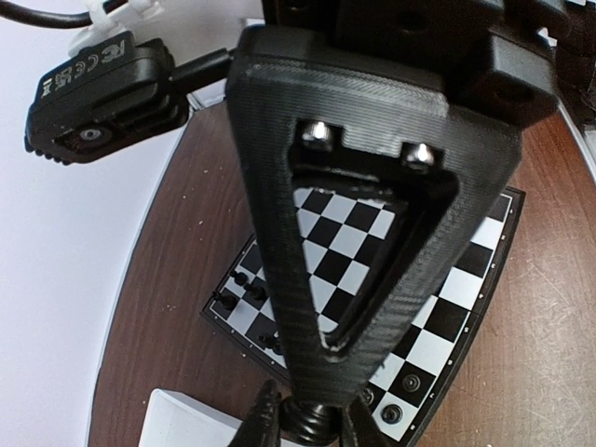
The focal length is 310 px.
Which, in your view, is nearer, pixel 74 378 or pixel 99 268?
pixel 74 378

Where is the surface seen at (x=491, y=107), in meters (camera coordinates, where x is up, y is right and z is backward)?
(0.025, 0.037, -0.052)

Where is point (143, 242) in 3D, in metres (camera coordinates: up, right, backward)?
(-0.018, -0.290, -0.508)

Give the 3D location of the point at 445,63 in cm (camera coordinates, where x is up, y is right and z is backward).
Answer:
(3.4, 2.8, -5.2)

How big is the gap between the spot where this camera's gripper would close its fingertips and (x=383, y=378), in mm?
183

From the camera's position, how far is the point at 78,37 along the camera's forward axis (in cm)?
6.8

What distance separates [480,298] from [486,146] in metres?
0.237

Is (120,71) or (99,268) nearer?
(120,71)

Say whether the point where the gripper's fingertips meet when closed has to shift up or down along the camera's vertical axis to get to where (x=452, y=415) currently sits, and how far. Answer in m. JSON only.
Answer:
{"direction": "down", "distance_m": 0.106}

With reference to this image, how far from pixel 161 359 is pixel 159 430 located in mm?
100

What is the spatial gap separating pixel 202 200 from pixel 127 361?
0.284 metres

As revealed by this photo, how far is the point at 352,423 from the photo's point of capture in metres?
0.068

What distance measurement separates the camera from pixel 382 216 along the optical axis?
12.84 inches

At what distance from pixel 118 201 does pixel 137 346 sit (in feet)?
0.932

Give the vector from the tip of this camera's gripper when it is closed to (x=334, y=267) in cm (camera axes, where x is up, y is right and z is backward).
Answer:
(1.7, 2.8, -22.7)

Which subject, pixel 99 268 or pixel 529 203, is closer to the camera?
pixel 529 203

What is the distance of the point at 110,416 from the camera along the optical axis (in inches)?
13.95

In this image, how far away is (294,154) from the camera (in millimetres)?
62

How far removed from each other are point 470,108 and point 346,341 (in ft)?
0.194

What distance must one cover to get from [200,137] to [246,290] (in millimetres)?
398

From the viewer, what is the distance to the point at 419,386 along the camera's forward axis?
0.758 ft

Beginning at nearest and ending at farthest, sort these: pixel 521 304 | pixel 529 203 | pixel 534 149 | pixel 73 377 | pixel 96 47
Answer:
pixel 96 47 < pixel 521 304 < pixel 529 203 < pixel 534 149 < pixel 73 377

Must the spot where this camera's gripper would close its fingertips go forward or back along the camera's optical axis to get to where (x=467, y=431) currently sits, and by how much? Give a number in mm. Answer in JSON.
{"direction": "forward", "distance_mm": 114}

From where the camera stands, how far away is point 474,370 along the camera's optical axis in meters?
0.231

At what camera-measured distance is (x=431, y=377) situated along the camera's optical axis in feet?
0.757

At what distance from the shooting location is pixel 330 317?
29.5 cm

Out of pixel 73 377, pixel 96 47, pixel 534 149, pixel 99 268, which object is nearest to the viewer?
pixel 96 47
